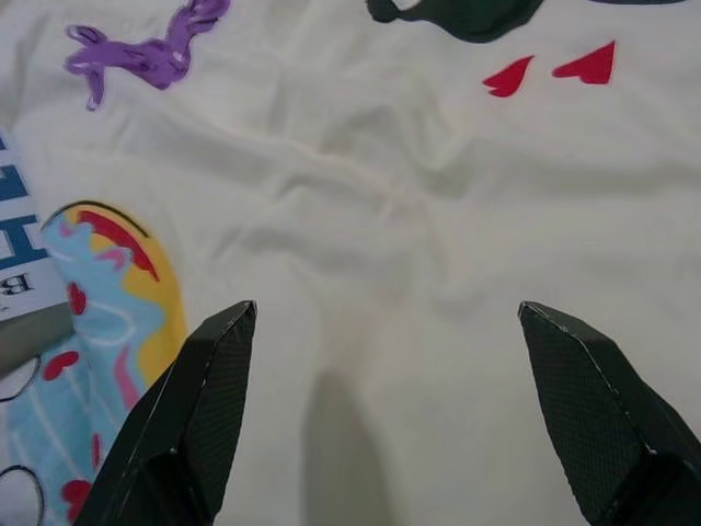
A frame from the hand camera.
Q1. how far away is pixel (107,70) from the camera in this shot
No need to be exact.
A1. Somewhere near 24 cm.

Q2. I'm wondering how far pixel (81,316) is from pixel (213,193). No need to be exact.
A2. Roughly 6 cm in a straight line.

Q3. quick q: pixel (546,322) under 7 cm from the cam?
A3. Nope.

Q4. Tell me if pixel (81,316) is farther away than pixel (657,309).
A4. Yep.

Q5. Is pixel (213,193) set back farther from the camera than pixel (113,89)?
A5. Nope.

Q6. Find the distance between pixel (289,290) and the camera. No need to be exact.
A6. Depth: 14 cm.

